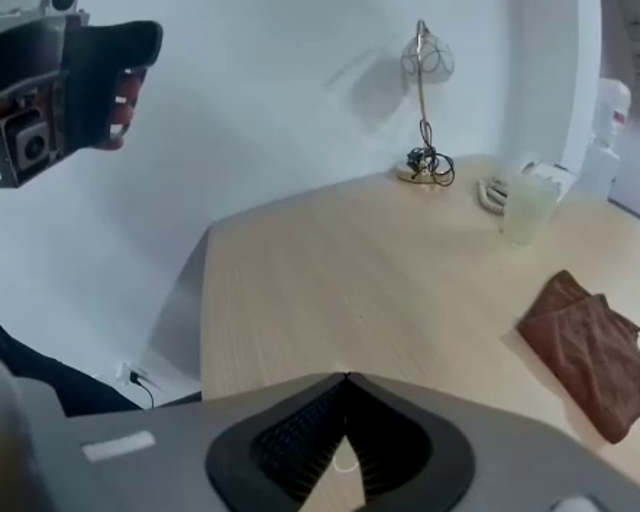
From the viewpoint of this photo, pixel (300, 304) is 10.3 in away.
From the lens, pixel (414, 165) is about 22.8 in away.
The camera is separated from pixel (429, 194) by 17.7 in.
The depth of pixel (482, 292) is 8.5 in.
Of pixel (184, 363) and pixel (190, 301), the one with the larger depth is pixel (184, 363).
